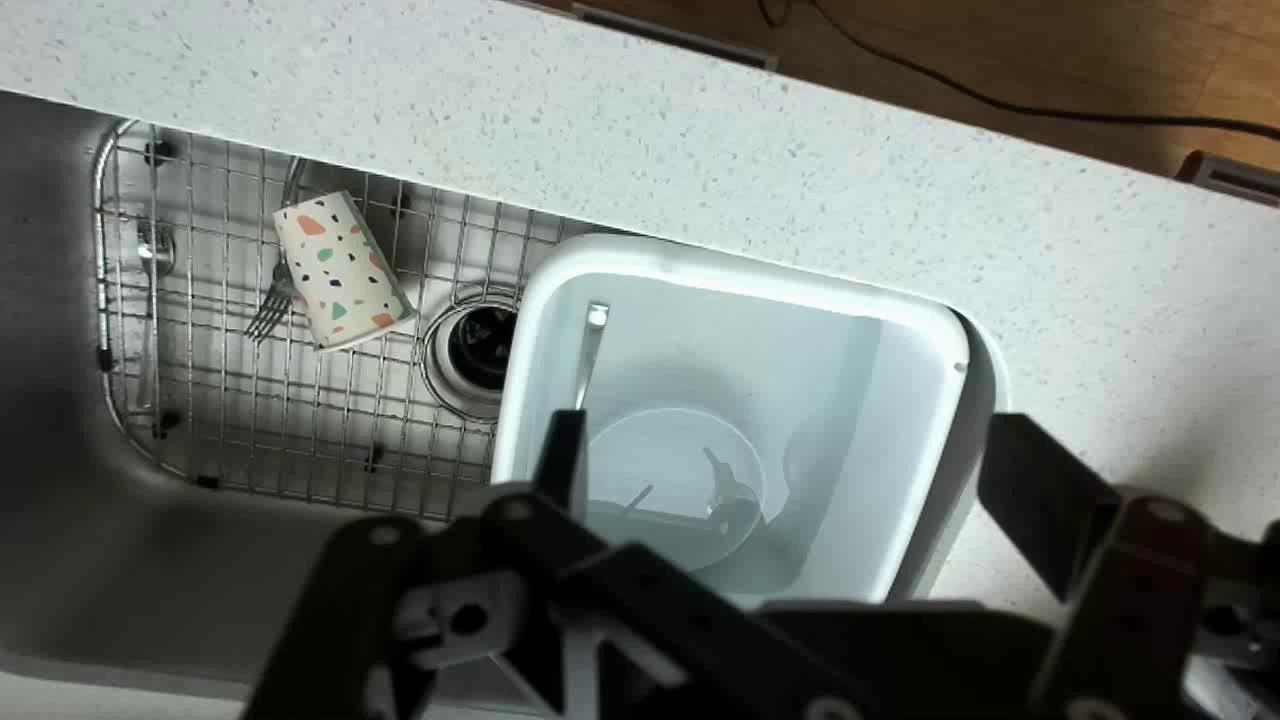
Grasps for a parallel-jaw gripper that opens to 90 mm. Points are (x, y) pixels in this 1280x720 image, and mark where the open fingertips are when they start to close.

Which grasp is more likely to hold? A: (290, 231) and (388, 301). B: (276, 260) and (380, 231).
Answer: B

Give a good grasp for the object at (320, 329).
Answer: [[287, 281], [394, 253]]

